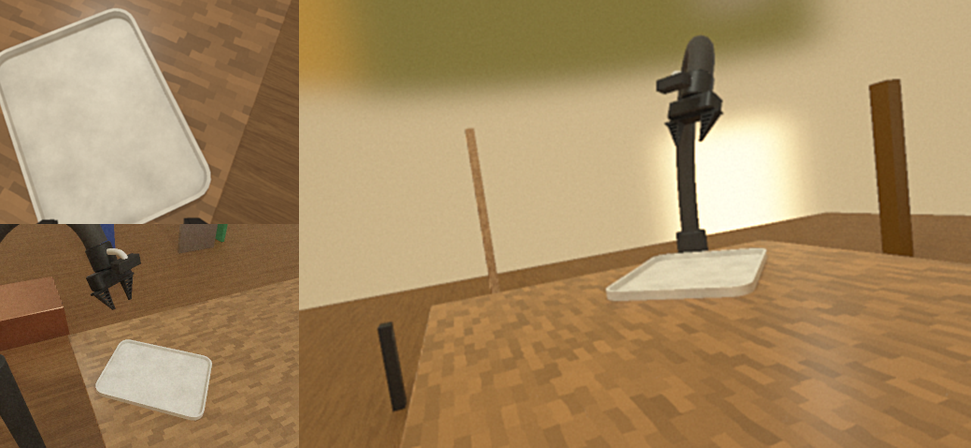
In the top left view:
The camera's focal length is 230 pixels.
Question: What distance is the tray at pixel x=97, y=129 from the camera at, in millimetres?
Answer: 340 mm.

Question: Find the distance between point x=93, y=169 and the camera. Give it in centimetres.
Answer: 32.8 cm.

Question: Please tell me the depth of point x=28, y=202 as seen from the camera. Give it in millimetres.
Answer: 312 mm.

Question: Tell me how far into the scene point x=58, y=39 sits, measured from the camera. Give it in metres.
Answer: 0.364 m.

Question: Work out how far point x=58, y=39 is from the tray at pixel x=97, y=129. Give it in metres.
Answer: 0.161 m.

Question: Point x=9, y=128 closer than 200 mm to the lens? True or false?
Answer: False.

